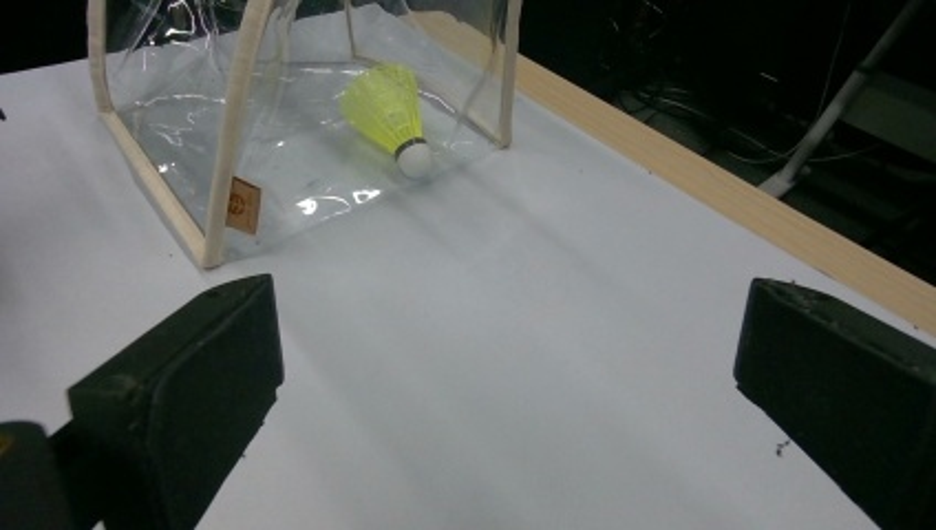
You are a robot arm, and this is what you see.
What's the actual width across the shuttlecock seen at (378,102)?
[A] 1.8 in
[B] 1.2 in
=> [A]
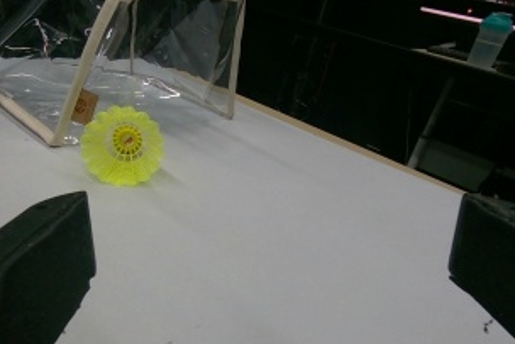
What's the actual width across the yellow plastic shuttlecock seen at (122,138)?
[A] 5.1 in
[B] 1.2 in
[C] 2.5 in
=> [C]
